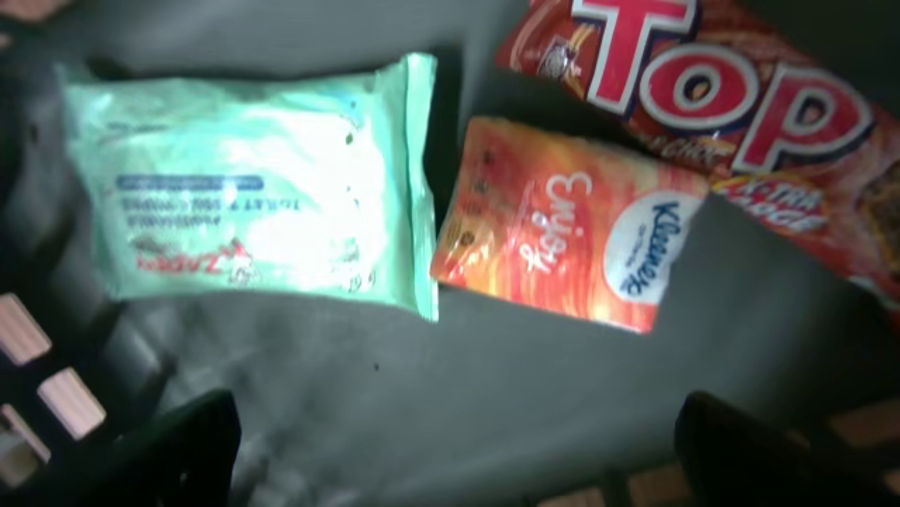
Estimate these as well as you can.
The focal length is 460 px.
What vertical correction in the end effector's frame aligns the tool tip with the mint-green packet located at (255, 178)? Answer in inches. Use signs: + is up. 1.2
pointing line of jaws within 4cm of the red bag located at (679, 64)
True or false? False.
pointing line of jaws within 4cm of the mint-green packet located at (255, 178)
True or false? False.
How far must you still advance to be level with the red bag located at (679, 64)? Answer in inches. 2.7
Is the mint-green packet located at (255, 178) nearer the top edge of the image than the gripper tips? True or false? True.
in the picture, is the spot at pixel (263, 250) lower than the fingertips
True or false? False.
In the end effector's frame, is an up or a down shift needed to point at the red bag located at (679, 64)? up
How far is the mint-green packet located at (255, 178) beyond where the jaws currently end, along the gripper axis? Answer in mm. 71
